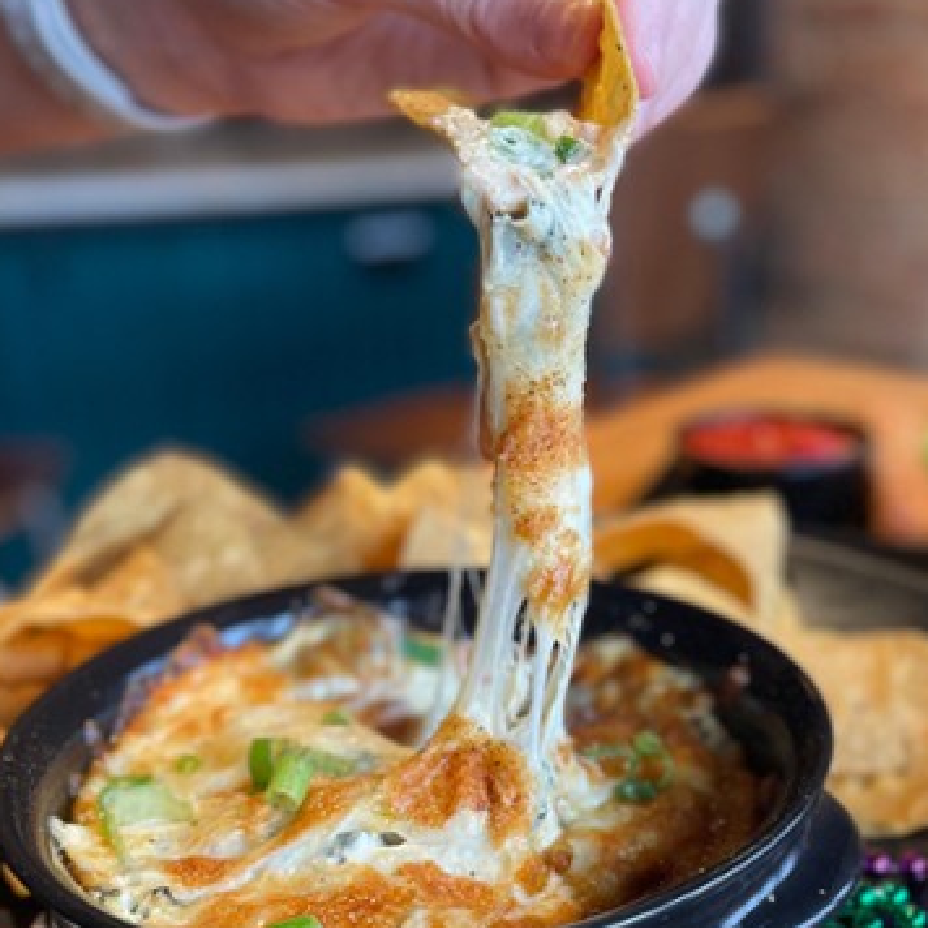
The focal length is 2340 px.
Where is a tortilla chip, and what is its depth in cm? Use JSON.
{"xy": [186, 533], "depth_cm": 59.4}
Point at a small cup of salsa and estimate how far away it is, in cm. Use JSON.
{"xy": [778, 460], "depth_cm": 74.7}
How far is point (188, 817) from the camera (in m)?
0.46
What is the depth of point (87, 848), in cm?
44.4
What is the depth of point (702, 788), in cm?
46.8
